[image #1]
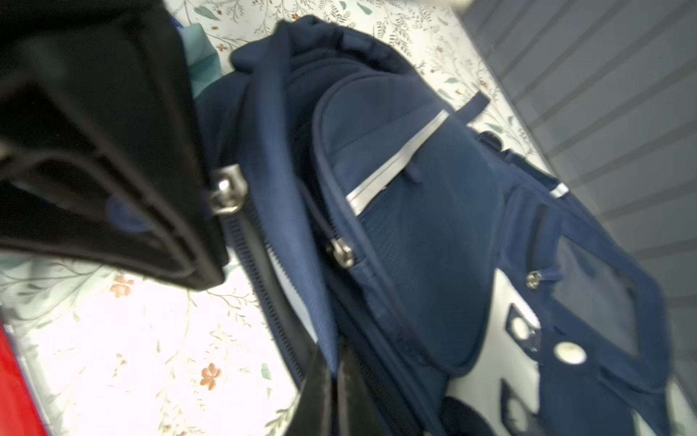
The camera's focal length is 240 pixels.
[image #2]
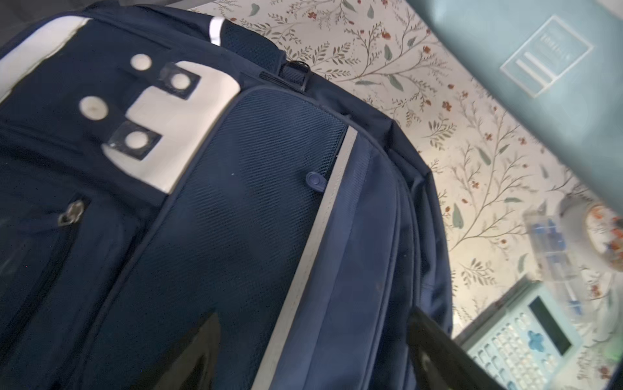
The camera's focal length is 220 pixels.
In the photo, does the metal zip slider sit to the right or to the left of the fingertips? Left
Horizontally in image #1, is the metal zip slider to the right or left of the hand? Left
